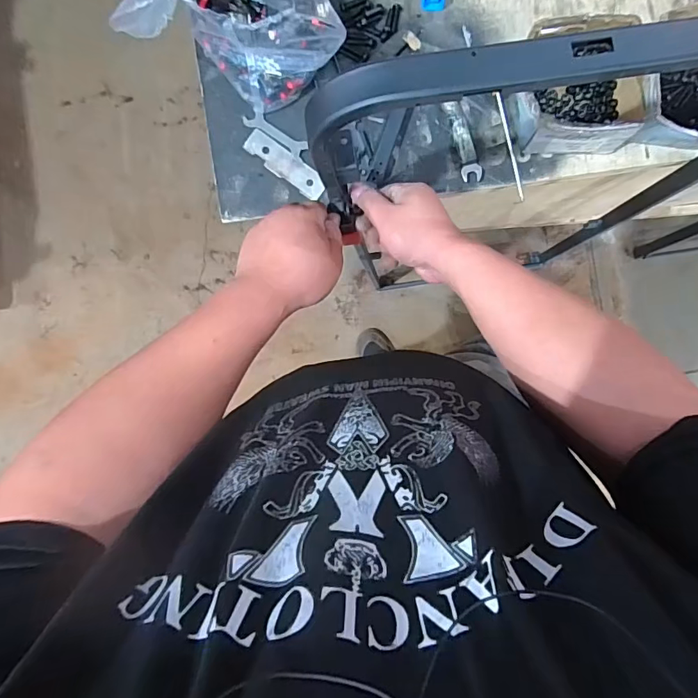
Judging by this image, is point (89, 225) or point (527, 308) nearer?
point (527, 308)

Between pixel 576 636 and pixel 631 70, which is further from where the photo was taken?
pixel 631 70

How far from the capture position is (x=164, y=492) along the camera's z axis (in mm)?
307

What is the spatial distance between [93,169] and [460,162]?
125.8cm

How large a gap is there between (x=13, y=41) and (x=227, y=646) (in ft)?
6.254

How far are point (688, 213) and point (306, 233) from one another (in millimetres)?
1423

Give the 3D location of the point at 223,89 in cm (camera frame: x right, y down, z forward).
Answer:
(-16.1, -34.1, 60.4)

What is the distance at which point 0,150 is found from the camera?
4.797 feet

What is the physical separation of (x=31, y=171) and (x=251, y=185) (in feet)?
4.011

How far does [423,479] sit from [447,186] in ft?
1.462

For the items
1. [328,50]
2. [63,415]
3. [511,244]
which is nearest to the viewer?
[63,415]

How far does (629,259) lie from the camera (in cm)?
135.6

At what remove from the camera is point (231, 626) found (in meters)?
0.211

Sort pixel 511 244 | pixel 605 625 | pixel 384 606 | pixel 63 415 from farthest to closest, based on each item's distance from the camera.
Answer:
pixel 511 244
pixel 63 415
pixel 384 606
pixel 605 625

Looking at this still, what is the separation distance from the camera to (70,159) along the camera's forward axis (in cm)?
143.7

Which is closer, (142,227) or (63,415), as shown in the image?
(63,415)

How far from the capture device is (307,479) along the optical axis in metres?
0.284

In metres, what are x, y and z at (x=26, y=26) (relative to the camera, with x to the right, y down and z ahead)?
(-0.968, -0.991, 1.469)

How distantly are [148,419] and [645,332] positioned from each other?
59.50 inches

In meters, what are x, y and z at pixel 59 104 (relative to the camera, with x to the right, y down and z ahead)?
(-0.849, -0.737, 1.450)

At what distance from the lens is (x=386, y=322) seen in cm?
140.0

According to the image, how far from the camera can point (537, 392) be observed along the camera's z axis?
36.5 centimetres

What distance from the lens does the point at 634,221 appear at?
1.362 metres
